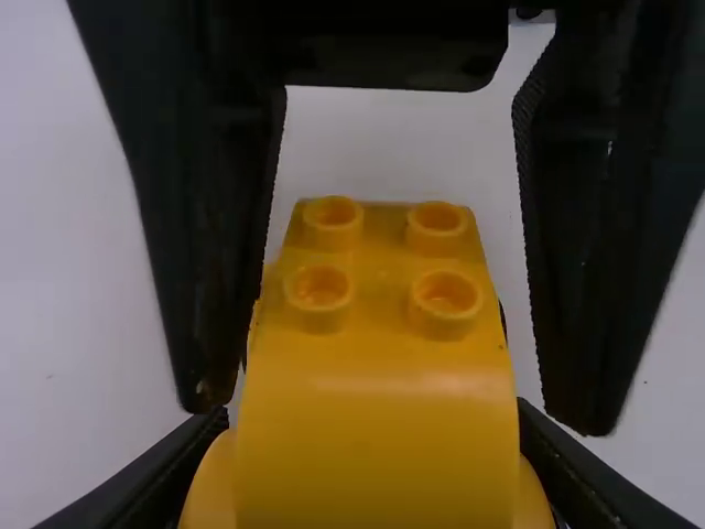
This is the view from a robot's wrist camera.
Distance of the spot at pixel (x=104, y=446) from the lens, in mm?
103 mm
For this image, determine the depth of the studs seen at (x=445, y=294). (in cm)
5.9 cm
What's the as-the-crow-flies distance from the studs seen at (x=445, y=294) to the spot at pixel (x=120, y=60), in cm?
4.9 cm
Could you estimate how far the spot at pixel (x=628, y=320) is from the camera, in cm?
5.5 cm
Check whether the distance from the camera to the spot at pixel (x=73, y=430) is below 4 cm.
nope
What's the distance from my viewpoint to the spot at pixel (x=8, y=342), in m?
0.121 m
